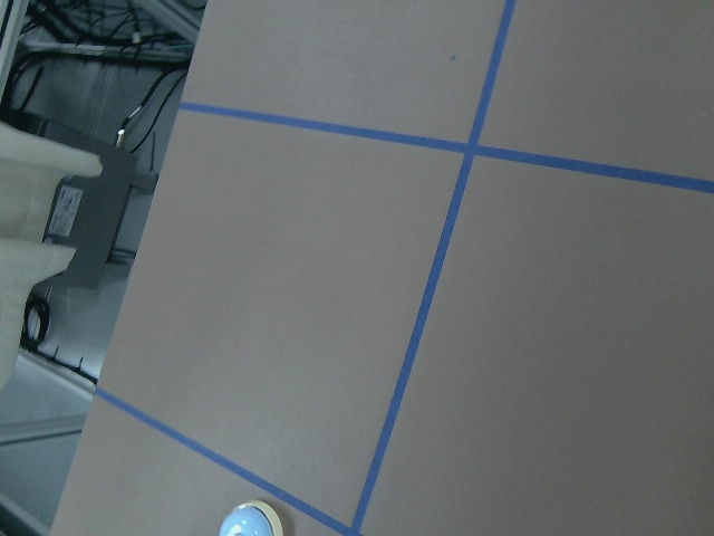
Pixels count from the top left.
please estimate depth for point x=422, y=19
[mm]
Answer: 551 mm
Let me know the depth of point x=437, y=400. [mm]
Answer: 494 mm
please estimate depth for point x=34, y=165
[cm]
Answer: 109.9 cm
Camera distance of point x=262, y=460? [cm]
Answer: 56.7 cm
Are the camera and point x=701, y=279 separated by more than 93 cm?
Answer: No
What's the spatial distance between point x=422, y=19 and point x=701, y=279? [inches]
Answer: 14.5 in
